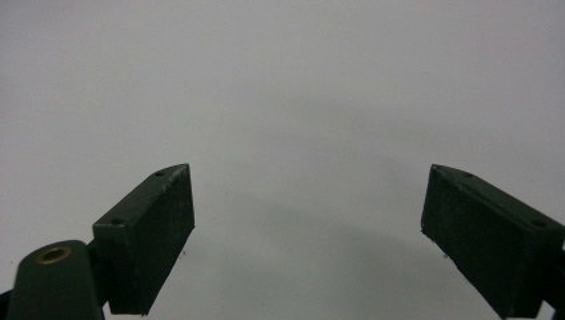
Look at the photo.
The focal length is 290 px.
Work out how far pixel (25,96) is from the camera's viewpoint. Tell me briefly. -> It's 6.9 inches away.
depth from camera for pixel (235,82)
Tell me briefly. -> Around 7.0 inches.
Does the camera see pixel (295,290) from a shorter distance than pixel (128,160)? Yes or no? -> yes
